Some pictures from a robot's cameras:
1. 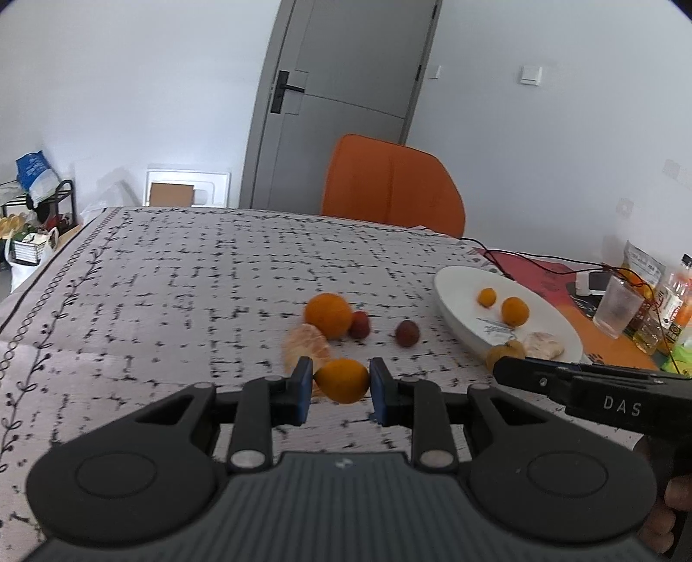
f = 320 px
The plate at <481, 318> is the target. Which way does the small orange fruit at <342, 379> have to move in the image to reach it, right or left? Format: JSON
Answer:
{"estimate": "right"}
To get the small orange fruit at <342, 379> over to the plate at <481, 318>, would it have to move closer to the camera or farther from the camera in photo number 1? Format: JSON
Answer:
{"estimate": "farther"}
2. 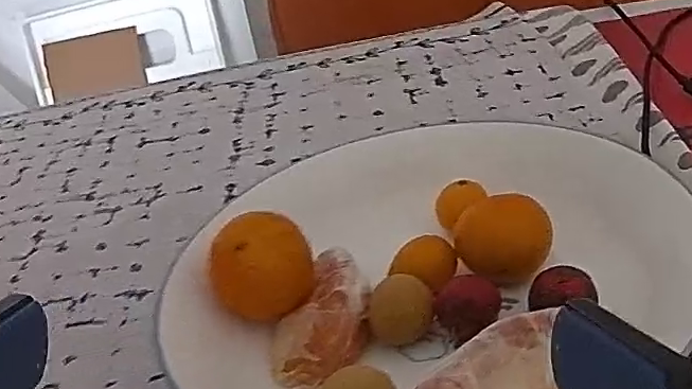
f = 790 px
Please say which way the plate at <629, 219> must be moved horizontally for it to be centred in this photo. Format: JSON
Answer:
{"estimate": "left"}
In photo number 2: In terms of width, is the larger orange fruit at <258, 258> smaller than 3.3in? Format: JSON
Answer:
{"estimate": true}
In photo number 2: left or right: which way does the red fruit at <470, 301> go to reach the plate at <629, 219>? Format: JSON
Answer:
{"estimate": "right"}
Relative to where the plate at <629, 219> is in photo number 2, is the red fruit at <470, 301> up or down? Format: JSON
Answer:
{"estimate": "down"}
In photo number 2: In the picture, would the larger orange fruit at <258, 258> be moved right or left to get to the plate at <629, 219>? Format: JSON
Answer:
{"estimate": "right"}
